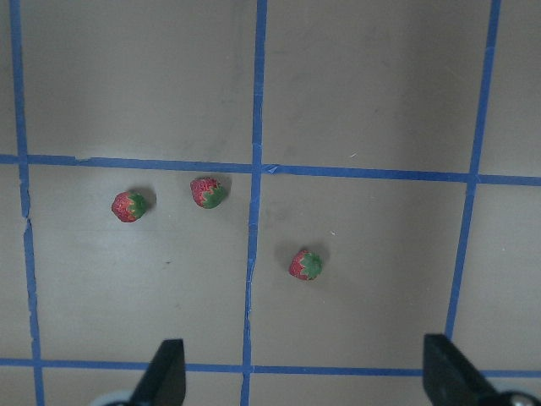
**The point at x=470, y=374 — depth?
[a] 12cm [b] 6cm [c] 3cm [d] 22cm**
a

**If I drew a straight line from the point at x=312, y=280 to the point at x=470, y=374, how long would it be?
[a] 49cm [b] 15cm [c] 22cm [d] 33cm**
d

**What depth would a depth sensor at the camera report for the point at x=361, y=120?
[a] 41cm [b] 28cm**
a

**Guess how far the point at x=312, y=280 is from the lens.
[a] 28cm [b] 11cm [c] 44cm [d] 18cm**
c

**what depth is the point at x=247, y=238 at
[a] 43cm [b] 68cm**
a

**Please tell me the depth of the point at x=77, y=42 as seen from the camera.
[a] 63cm [b] 23cm [c] 38cm [d] 14cm**
c

**Give me the direct distance from the point at x=247, y=238 to the point at x=360, y=322.
[a] 17cm [b] 52cm [c] 9cm [d] 29cm**
a

